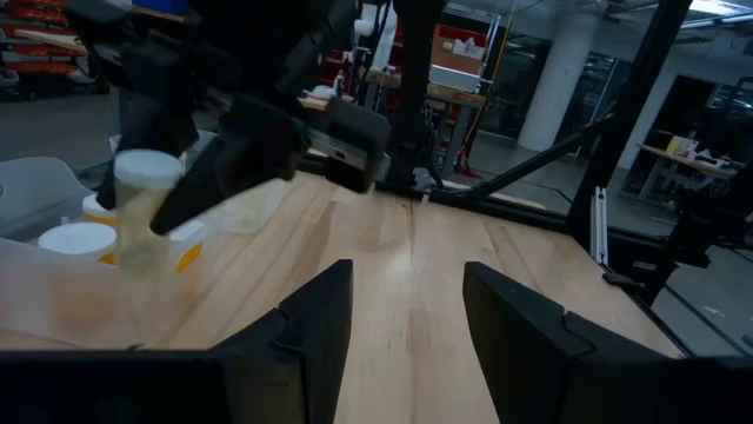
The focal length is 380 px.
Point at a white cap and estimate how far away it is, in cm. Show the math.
Position in the image: (147, 169)
Opposite edges: (114, 163), (180, 174)
Apparent size = √((180 - 114)² + (174 - 163)²) = 67 px
Real size ≈ 2.9 cm
Depth = focal length · real size / apparent size = 380 · 2.9 / 67 = 16.4 cm
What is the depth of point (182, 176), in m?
0.18
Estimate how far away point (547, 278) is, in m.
0.56
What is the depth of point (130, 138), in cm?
18.7
